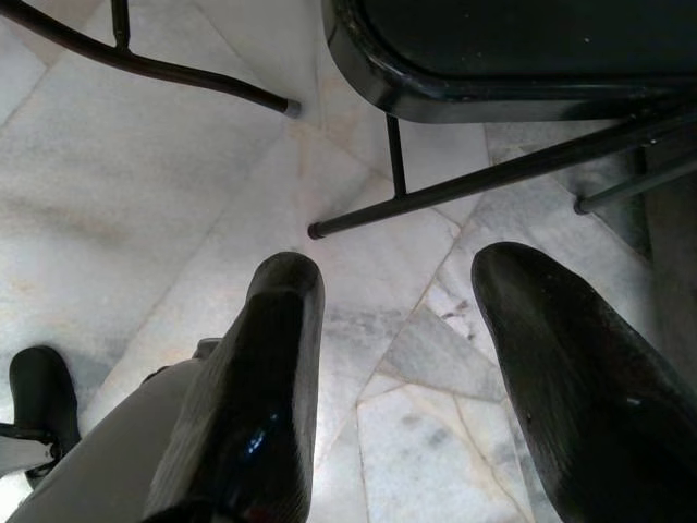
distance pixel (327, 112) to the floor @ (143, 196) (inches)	11.7
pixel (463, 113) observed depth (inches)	10.3
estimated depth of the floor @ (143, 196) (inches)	24.8
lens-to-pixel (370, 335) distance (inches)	26.0
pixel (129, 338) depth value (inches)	24.3
